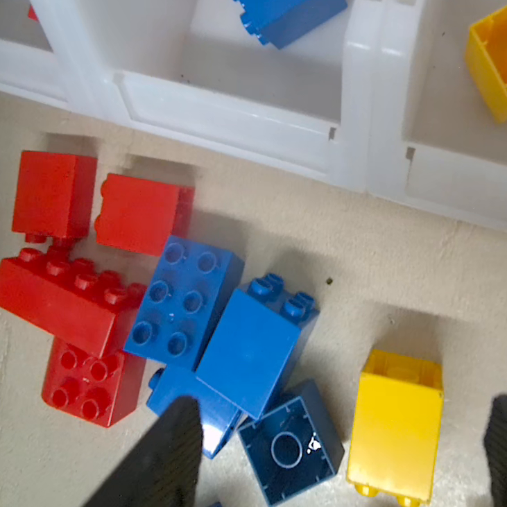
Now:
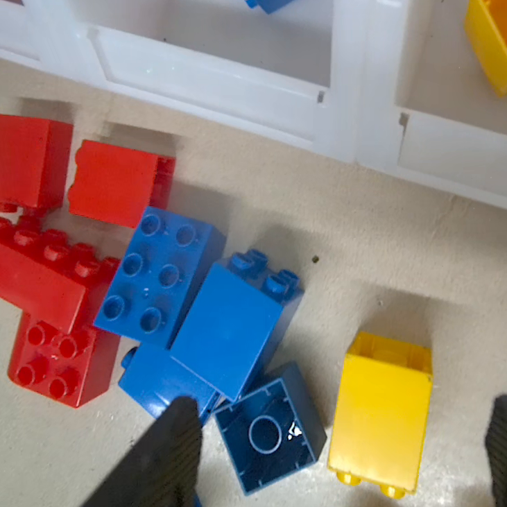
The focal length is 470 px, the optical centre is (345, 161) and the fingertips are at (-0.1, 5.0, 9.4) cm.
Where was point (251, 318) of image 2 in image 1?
[270, 340]
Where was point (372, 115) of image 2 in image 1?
[380, 151]
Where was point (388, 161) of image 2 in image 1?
[396, 190]
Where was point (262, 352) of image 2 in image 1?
[282, 372]
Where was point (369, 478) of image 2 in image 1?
[385, 489]
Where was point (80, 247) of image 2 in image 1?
[106, 275]
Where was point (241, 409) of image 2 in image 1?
[263, 426]
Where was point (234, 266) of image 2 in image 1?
[254, 292]
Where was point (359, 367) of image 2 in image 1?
[374, 384]
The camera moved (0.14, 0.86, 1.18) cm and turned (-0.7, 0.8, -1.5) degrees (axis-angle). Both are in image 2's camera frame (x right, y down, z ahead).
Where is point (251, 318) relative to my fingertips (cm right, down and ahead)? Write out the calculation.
Same point in image 1: (270, 340)
Lens distortion: small, but non-square pixels can throw off triangulation
Depth: about 17.5 cm
Right of the camera: about -3.5 cm
Down from the camera: about 5.5 cm
From the fingertips = (right, down, depth) - fingertips = (-3.5, 5.5, 17.5) - (-0.1, 5.0, 9.4) = (-3.4, 0.5, 8.1) cm
Is that point where the fingertips would close? no
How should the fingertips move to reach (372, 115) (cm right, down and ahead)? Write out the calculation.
Same point in image 1: (380, 151)
Lens distortion: small, but non-square pixels can throw off triangulation
Depth: about 15.4 cm
Right of the camera = (x - centre x) * depth / focal length = (372 - 345) * 15.4 / 470 = 0.9 cm
Down from the camera = (y - centre y) * depth / focal length = (115 - 161) * 15.4 / 470 = -1.5 cm
From the fingertips = (right, down, depth) - fingertips = (0.9, -1.5, 15.4) - (-0.1, 5.0, 9.4) = (1.0, -6.5, 6.0) cm
Is that point where the fingertips would close? no
